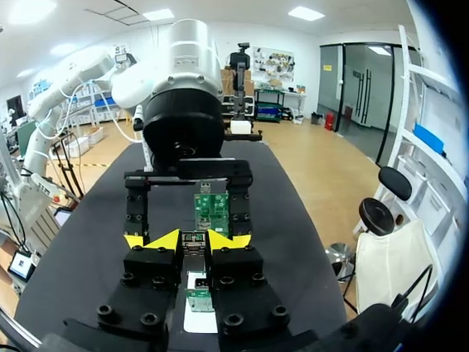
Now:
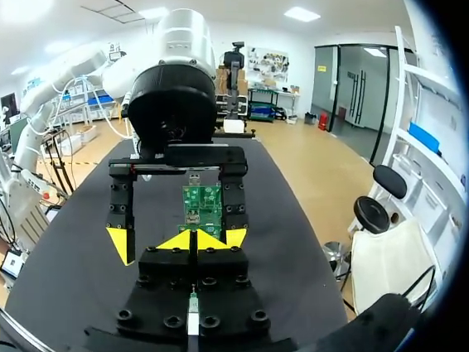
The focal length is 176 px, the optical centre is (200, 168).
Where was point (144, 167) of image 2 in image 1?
[157, 179]
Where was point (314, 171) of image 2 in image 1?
[320, 172]
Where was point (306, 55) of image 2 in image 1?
[311, 55]
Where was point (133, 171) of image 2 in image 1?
[148, 182]
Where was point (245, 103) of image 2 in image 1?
[252, 104]
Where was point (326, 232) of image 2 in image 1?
[332, 233]
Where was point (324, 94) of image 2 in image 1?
[330, 94]
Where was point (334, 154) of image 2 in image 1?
[340, 154]
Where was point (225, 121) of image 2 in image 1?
[232, 122]
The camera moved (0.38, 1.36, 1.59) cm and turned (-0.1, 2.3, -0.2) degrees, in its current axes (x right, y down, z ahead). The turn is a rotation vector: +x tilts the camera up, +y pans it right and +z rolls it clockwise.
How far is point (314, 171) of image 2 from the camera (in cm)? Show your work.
Same point in image 1: (320, 172)
Lens distortion: too large to triangulate
Depth: about 194.8 cm
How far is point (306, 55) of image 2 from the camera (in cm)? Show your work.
Same point in image 1: (311, 55)
Lens distortion: too large to triangulate
Depth: about 333.5 cm
